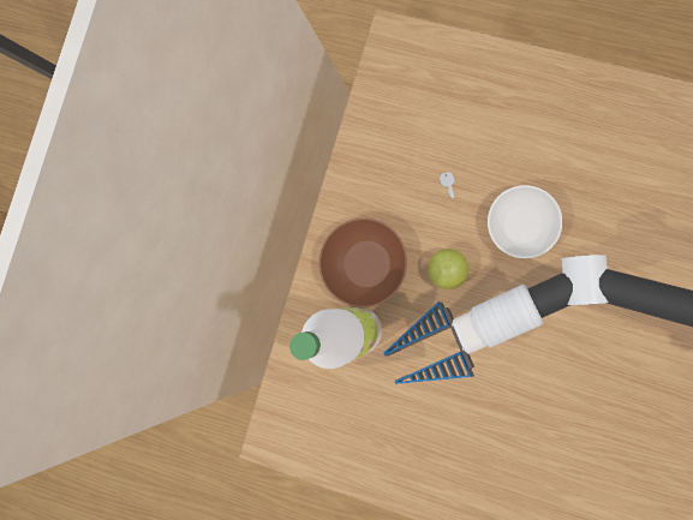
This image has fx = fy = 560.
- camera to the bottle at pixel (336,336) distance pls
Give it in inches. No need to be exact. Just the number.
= 27
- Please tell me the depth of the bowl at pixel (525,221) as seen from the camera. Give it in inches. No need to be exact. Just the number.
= 34
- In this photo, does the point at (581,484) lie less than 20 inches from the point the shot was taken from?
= No
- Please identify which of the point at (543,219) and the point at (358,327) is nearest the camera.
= point at (358,327)
